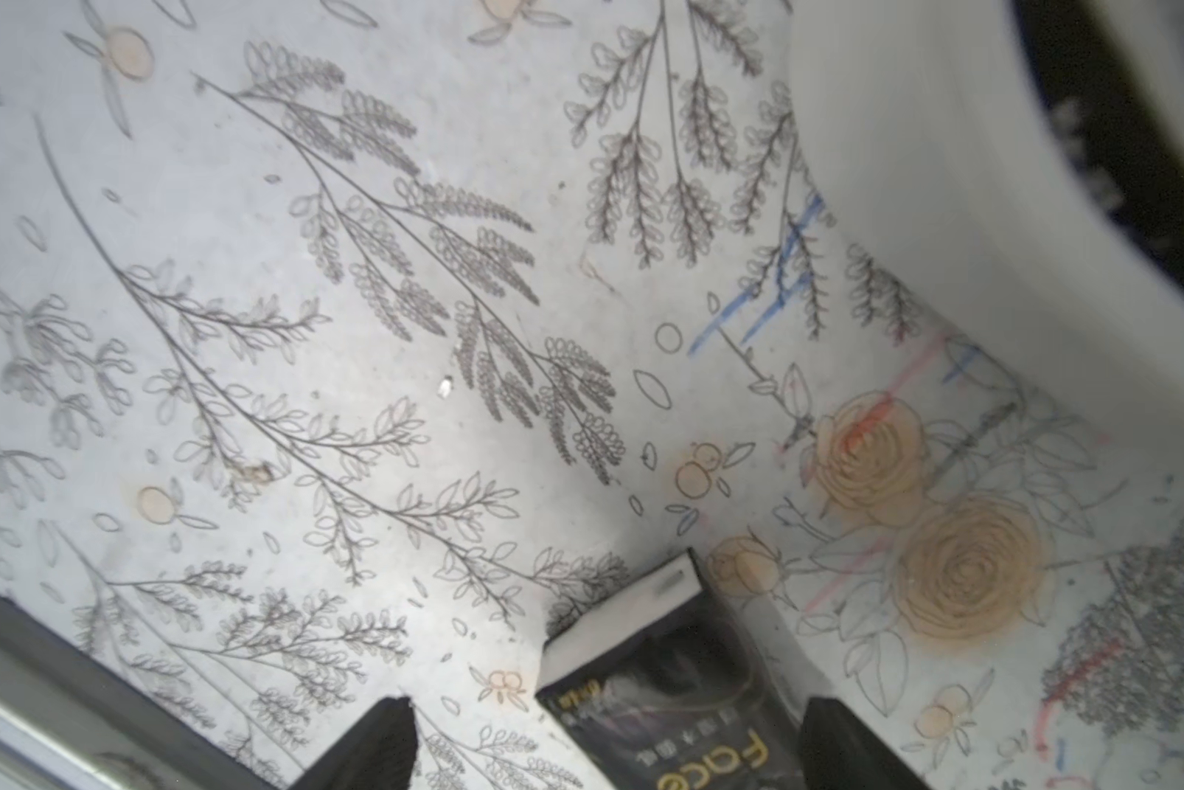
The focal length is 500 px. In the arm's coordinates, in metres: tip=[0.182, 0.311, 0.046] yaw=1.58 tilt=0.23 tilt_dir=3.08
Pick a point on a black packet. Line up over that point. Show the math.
Black packet: at (679, 720)
Where the gripper would land: (609, 676)
Offset right in the picture ≈ 0.015 m
Offset up in the picture ≈ -0.010 m
Picture right, in the arm's axes = (cos(yaw), sin(yaw)) = (cos(1.58), sin(1.58)) = (-0.009, 1.000)
Picture up, in the arm's axes = (-sin(yaw), cos(yaw)) = (-1.000, -0.009)
Move = offset right × picture right + offset up × picture up = 0.015 × (-0.009, 1.000) + (-0.010) × (-1.000, -0.009) = (0.010, 0.015) m
Goal = tip + move = (0.182, 0.311) + (0.010, 0.015) = (0.192, 0.326) m
Length of the move = √(0.010² + 0.015²) = 0.018 m
Lined up to begin with (within 0.02 m)? 0.018 < 0.02, so yes
